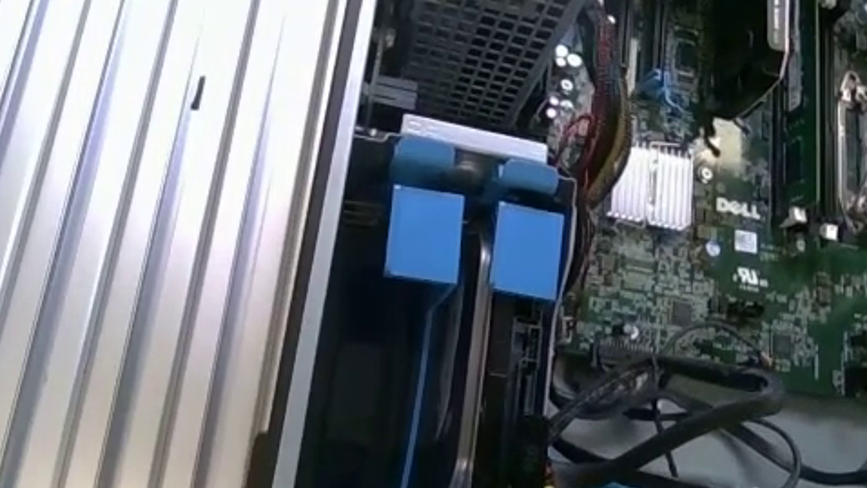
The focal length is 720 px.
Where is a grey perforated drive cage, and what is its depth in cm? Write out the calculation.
Position in the image: (487, 28)
Endpoints: (409, 26), (546, 60)
Apparent size = sqrt((546 - 409)^2 + (60 - 26)^2) = 141 px
True size ≈ 5.0 cm
Distance = focal length * true size / apparent size = 720 * 5.0 / 141 = 25.5 cm
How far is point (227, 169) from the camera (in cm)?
35.6
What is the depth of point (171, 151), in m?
0.35
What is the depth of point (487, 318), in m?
0.20
